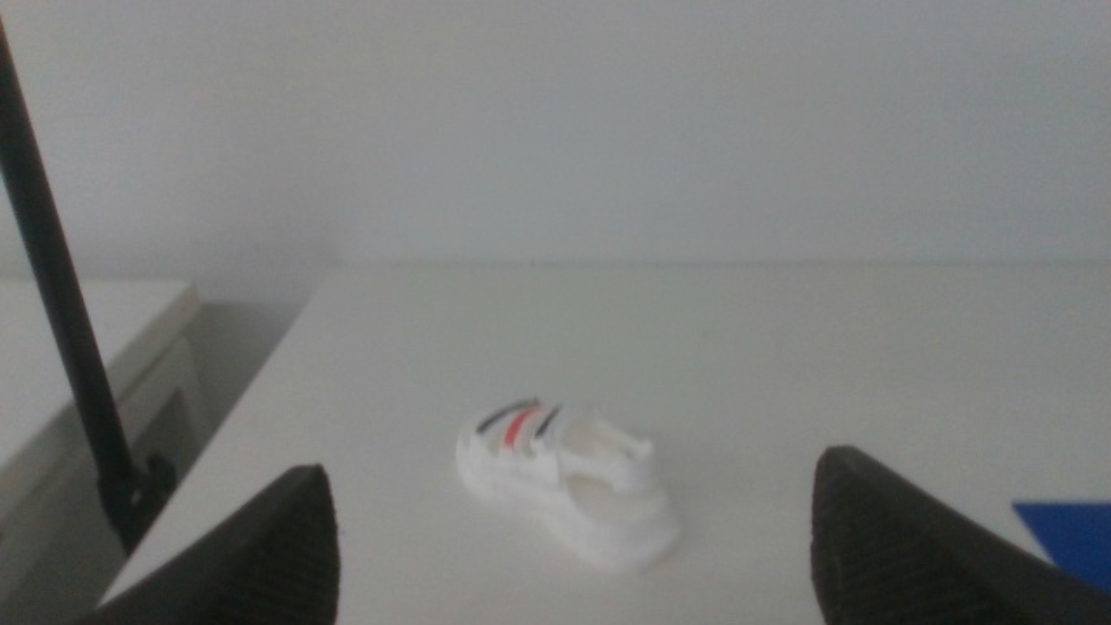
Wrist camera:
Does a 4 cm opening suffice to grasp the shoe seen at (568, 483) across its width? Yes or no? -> no
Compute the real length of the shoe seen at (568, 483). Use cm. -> 10.9 cm
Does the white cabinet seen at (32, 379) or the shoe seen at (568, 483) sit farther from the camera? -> the white cabinet
